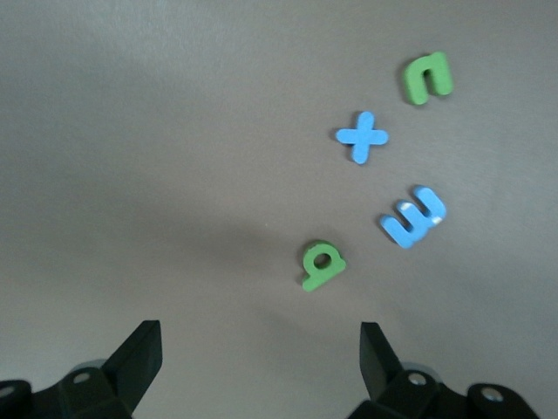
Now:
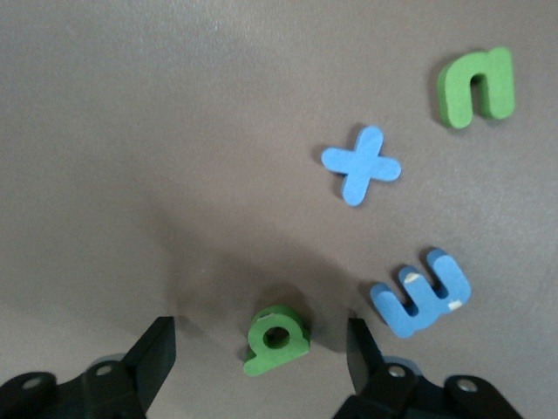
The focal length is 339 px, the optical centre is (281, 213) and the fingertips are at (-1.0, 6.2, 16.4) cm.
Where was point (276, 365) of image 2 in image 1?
[324, 280]
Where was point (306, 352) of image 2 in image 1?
[343, 268]
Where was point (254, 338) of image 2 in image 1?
[307, 264]
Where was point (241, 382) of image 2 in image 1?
[301, 297]
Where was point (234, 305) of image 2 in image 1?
[289, 245]
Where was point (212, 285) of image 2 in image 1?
[273, 233]
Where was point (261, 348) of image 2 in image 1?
[313, 270]
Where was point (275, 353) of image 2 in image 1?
[323, 272]
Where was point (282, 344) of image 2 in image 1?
[327, 265]
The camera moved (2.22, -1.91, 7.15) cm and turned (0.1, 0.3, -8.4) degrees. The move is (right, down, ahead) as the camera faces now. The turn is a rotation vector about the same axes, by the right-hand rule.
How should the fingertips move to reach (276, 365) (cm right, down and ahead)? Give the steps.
In image 1: (324, 280)
Lens distortion: small
Corrected for the turn = (324, 280) rotated by (-0.1, -0.3, 8.4) degrees = (312, 286)
Shift in y = 286 - 365 = -79 px
Pixels from centre = 286 - 213 = 73 px
Depth = (focal length · move down - pixels from centre · move ahead) / shift = (339 · (-1.91) - 73 · 7.15) / (-79) = (-647.49 - 521.95) / (-79) = -1169.44 / (-79) = 14.8 cm
Right of the camera = (x - centre x) · depth / focal length = (276 - 281) · 14.8 / 339 = -0.2 cm
Down from the camera = (y - centre y) · depth / focal length = (365 - 213) · 14.8 / 339 = 6.6 cm
From the fingertips = (right, down, depth) - fingertips = (-0.2, 6.6, 14.8) - (-1.0, 6.2, 16.4) = (0.8, 0.4, -1.6) cm
Between the fingers? yes
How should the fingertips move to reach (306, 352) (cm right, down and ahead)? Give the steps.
In image 1: (343, 268)
Lens distortion: small
Corrected for the turn = (343, 268) rotated by (-0.1, -0.3, 8.4) degrees = (332, 277)
Shift in y = 277 - 352 = -75 px
Pixels from centre = 277 - 213 = 64 px
Depth = (focal length · move down - pixels from centre · move ahead) / shift = (339 · (-1.91) - 64 · 7.15) / (-75) = (-647.49 - 457.6) / (-75) = -1105.09 / (-75) = 14.7 cm
Right of the camera = (x - centre x) · depth / focal length = (306 - 281) · 14.7 / 339 = 1.1 cm
Down from the camera = (y - centre y) · depth / focal length = (352 - 213) · 14.7 / 339 = 6.0 cm
From the fingertips = (right, down, depth) - fingertips = (1.1, 6.0, 14.7) - (-1.0, 6.2, 16.4) = (2.1, -0.2, -1.7) cm
Between the fingers? maybe
